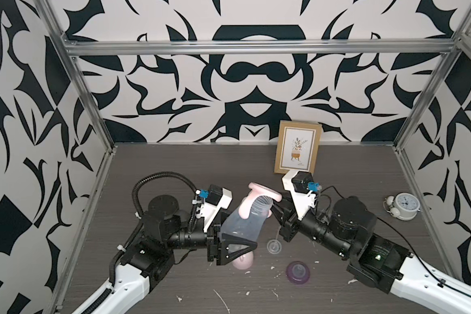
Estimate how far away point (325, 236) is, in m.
0.566
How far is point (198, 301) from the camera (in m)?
0.854
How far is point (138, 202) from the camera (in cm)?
54.0
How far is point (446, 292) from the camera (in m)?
0.465
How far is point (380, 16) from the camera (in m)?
0.890
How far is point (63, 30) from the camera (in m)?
0.915
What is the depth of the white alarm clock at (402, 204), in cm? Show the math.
Opposite edges: (391, 216), (413, 193)
Physical size ≈ 10.8 cm
Size in pixels = √((413 - 391)² + (216 - 193)²) = 32 px
Focal length ≈ 310 px
Distance from the camera = focal length × physical size / size in pixels = 310 × 10.8 / 32 = 104.6 cm
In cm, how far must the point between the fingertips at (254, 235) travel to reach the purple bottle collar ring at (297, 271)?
29.3
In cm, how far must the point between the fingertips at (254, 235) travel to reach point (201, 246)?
11.4
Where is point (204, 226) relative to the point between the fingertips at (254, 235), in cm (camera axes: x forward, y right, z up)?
-4.3, -10.2, 2.7
